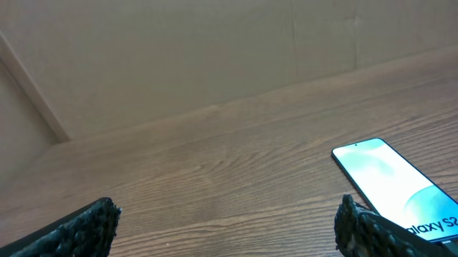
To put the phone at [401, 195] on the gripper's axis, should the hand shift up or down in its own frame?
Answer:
down
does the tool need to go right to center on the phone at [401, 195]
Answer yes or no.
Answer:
yes
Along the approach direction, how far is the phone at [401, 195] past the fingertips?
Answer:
around 130 millimetres
